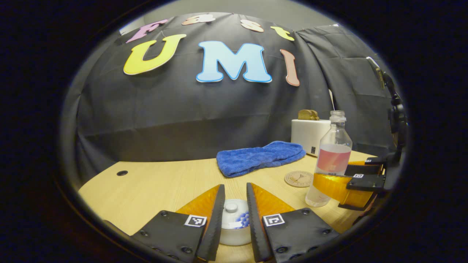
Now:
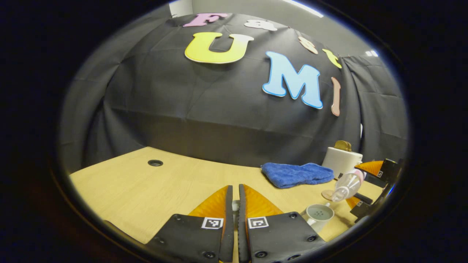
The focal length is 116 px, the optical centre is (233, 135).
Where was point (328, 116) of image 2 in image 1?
[284, 88]
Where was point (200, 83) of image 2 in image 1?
[140, 93]
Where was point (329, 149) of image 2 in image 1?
[293, 122]
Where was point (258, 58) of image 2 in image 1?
[192, 51]
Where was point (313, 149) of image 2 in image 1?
[275, 126]
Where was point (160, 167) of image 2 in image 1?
[126, 176]
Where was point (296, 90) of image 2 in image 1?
[235, 70]
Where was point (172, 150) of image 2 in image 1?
[137, 159]
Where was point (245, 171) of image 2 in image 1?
[199, 165]
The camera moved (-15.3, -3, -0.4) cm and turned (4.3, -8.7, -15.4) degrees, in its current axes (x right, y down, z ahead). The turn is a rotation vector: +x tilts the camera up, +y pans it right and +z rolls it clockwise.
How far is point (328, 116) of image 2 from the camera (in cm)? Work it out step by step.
Match in image 1: (284, 88)
Lens distortion: too large to triangulate
Depth: about 53.9 cm
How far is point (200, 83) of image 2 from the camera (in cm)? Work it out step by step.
Match in image 1: (140, 93)
Lens distortion: too large to triangulate
Depth: about 45.8 cm
